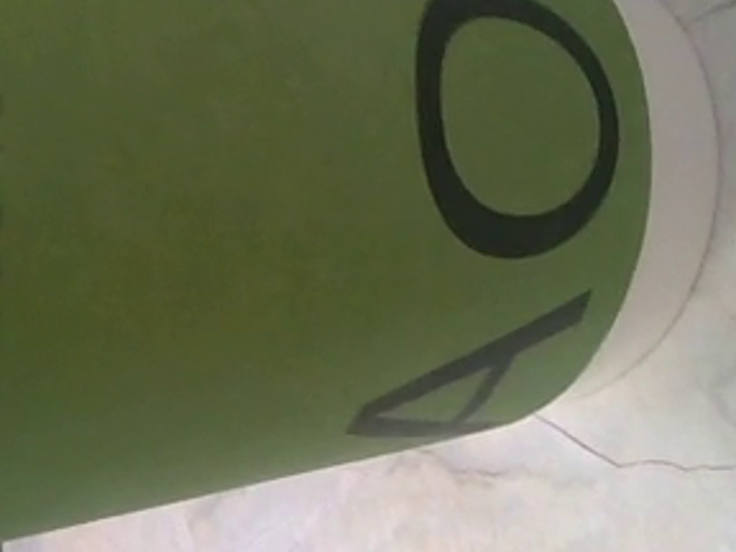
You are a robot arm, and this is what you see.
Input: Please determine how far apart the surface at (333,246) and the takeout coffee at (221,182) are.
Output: ~1.3 cm
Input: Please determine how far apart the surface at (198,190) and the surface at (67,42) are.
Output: ~1.5 cm
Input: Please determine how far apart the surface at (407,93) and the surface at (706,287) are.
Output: ~5.2 cm
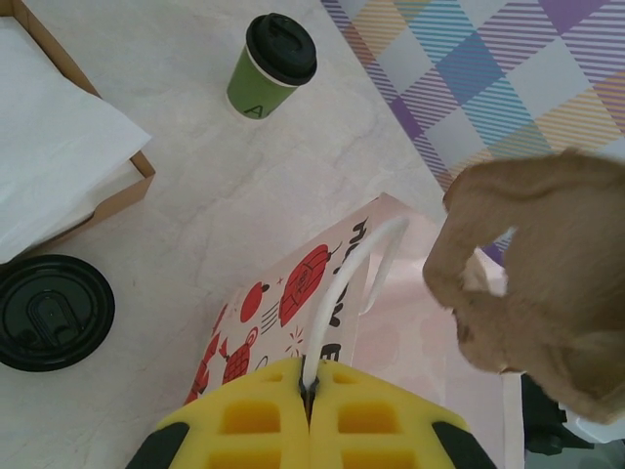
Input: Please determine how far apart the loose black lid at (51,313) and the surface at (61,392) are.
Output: ~6.6 cm
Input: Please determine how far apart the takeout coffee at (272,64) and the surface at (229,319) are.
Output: ~27.2 cm
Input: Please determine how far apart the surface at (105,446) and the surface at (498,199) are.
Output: ~35.5 cm
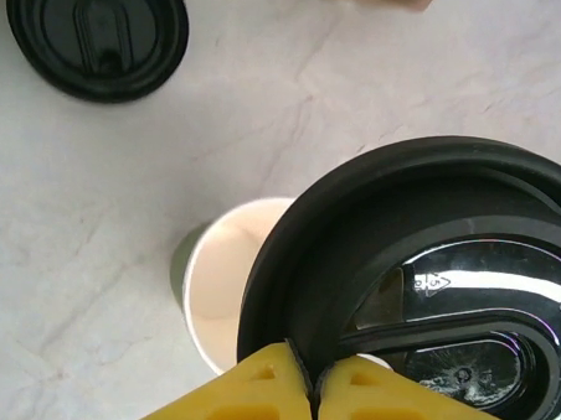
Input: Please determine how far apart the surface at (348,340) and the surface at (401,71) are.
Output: ~33.7 cm
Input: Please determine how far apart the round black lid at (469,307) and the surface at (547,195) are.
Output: ~3.0 cm
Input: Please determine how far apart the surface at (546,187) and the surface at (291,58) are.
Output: ~27.5 cm
